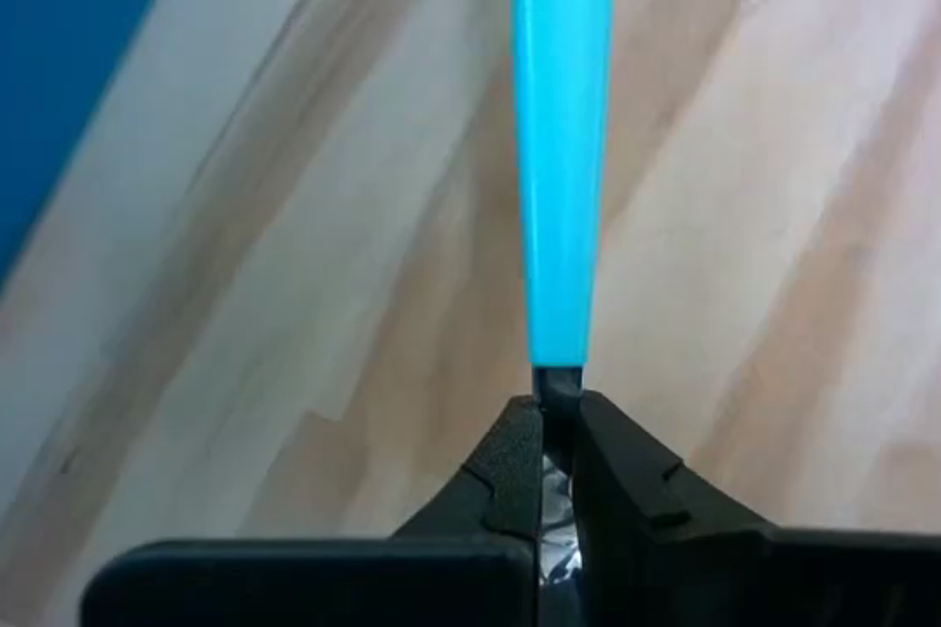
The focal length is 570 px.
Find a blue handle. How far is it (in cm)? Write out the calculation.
Position in the image: (561, 26)
Endpoints: (521, 183), (600, 183)
Size in the image = 600 − 521 = 79 px
Physical size ≈ 1.3 cm
Distance from the camera = focal length × physical size ÷ size in the image = 570 × 1.3 ÷ 79 = 9.4 cm
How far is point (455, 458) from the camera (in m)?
0.127
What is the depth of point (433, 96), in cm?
12.2
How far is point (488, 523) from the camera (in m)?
0.061
